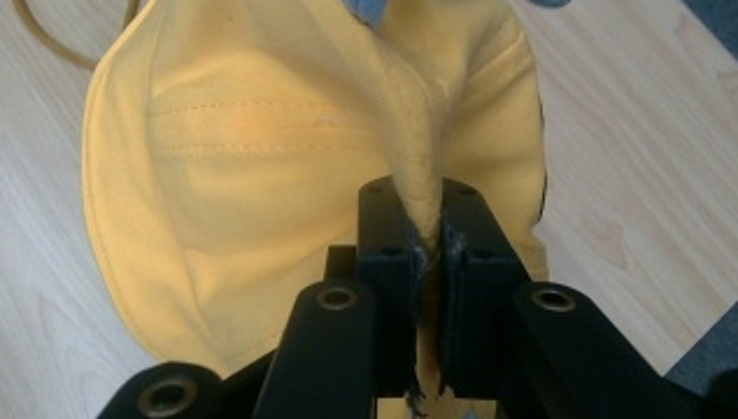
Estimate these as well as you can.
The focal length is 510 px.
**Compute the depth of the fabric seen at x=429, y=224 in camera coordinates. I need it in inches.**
around 3.8 inches

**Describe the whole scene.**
A black two-jawed gripper is pinching a fold of a yellow fabric item, which looks like a cap or hat with stitched seams. Beneath it is a pale surface with a wood-grain pattern. Bits of blue-grey show at the corners of the view.

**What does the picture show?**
A black gripper holding a folded piece of yellow stitched fabric above a pale wood-grain surface.

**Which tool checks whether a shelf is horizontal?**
A spirit level

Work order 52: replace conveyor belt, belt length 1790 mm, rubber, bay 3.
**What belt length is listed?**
1790 mm

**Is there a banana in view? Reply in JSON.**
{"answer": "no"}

